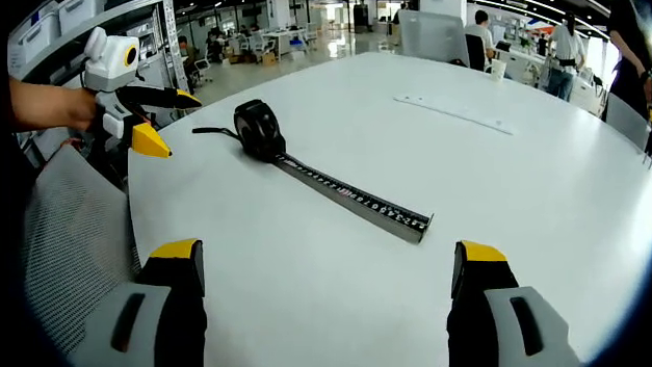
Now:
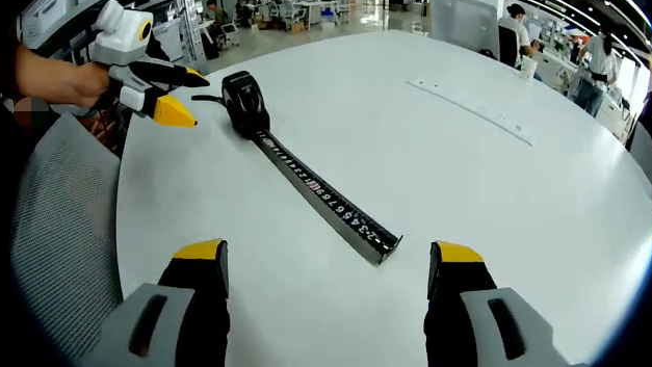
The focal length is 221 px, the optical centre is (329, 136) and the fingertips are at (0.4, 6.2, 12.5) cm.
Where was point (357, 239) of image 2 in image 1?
[396, 226]
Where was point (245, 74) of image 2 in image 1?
[259, 102]
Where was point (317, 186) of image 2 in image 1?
[349, 192]
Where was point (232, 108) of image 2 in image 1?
[249, 135]
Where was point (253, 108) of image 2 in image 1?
[271, 133]
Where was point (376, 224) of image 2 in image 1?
[408, 211]
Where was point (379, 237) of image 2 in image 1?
[413, 220]
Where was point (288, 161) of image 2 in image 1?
[315, 176]
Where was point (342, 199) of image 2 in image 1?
[374, 198]
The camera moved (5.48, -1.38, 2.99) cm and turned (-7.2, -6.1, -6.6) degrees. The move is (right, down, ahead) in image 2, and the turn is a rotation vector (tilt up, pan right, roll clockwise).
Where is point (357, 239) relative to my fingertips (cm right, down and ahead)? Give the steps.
In image 1: (396, 226)
Lens distortion: too large to triangulate
Depth ≈ 17.0 cm
Right of the camera ≈ 2.3 cm
Down from the camera ≈ 8.7 cm
From the fingertips = (right, down, depth) - fingertips = (2.3, 8.7, 17.0) - (0.4, 6.2, 12.5) = (1.9, 2.5, 4.5) cm
Would closing now pinch that exact spot? no
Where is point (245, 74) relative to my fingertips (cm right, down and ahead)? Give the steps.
In image 1: (259, 102)
Lens distortion: too large to triangulate
Depth ≈ 28.9 cm
Right of the camera ≈ -11.8 cm
Down from the camera ≈ -8.8 cm
From the fingertips = (right, down, depth) - fingertips = (-11.8, -8.8, 28.9) - (0.4, 6.2, 12.5) = (-12.2, -15.0, 16.4) cm
Would closing now pinch that exact spot? no
